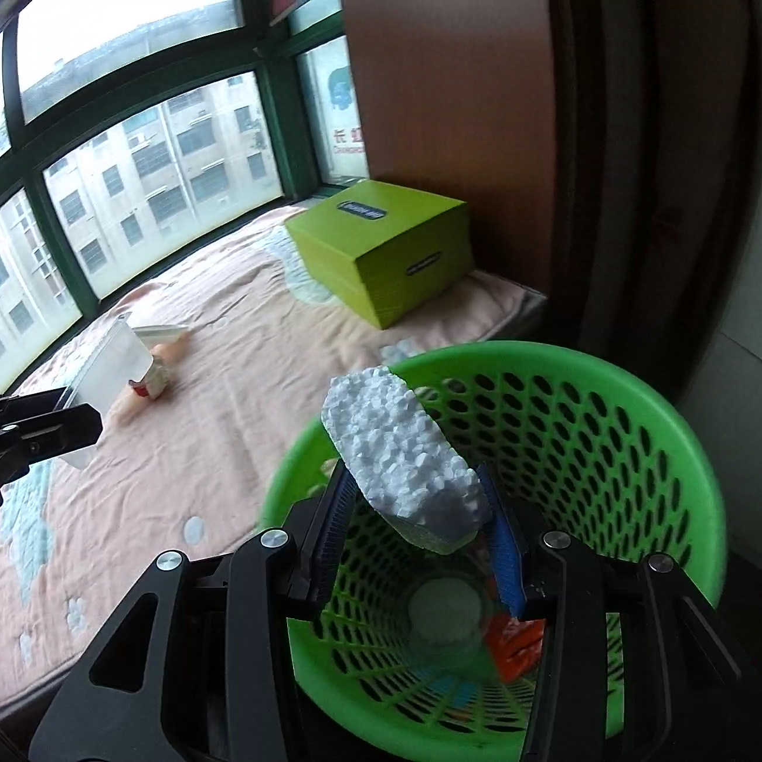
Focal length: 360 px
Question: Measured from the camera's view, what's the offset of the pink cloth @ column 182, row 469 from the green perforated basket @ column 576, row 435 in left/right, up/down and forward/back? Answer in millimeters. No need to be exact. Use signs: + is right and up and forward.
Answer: -342, -37, +1

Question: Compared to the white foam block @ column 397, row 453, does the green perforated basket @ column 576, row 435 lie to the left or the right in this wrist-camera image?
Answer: right

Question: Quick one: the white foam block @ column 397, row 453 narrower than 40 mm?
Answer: yes

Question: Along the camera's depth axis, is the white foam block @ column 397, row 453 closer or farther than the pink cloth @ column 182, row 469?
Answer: closer

